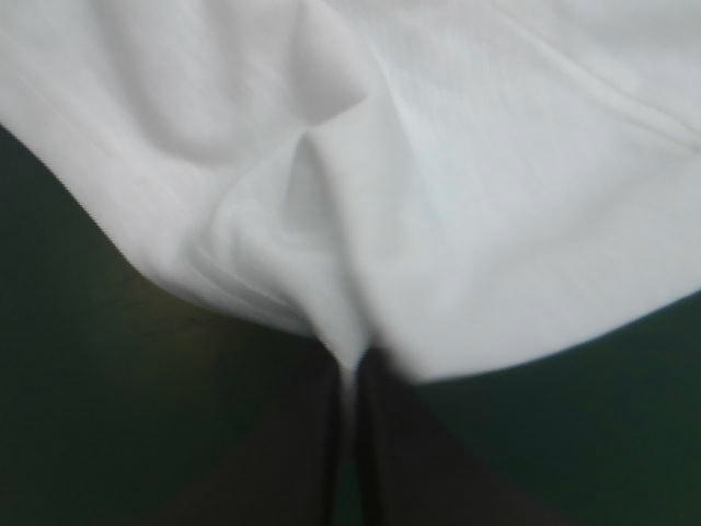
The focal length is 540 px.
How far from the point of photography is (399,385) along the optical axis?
9.4 centimetres

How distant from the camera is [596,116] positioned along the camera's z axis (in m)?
0.159

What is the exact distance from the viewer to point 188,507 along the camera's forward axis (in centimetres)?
6.1

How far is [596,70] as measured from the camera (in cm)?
15.8

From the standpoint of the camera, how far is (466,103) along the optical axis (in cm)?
15.8

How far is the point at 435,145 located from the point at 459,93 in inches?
0.66

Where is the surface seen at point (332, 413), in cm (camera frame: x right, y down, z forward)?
(-0.2, 3.1, 9.4)

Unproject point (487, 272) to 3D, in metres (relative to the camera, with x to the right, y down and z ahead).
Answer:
(0.040, 0.010, 0.152)

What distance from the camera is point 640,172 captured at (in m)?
0.160

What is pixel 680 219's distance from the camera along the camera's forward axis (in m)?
0.156

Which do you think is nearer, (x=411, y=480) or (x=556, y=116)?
(x=411, y=480)

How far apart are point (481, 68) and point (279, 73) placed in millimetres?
58

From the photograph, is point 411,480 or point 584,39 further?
point 584,39

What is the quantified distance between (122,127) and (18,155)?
3.3 cm

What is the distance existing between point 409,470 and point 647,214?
0.123m

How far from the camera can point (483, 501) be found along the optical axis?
6.2 centimetres
